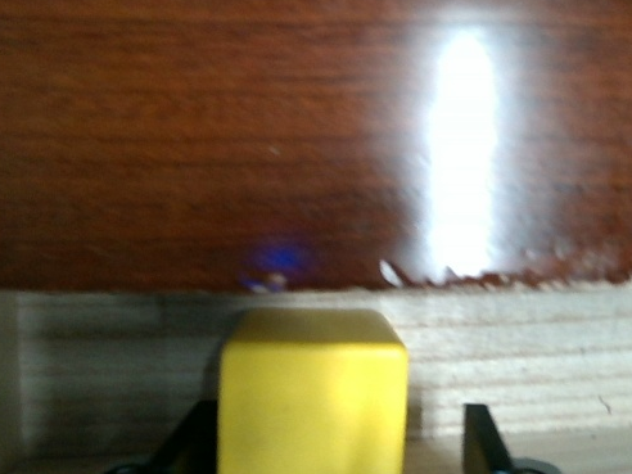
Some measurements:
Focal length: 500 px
To aim directly at the yellow block at (312,380), the end effector must shift, in its own camera frame, up.
The sideways correction needed to align the end effector with the yellow block at (312,380) is 7 mm left.
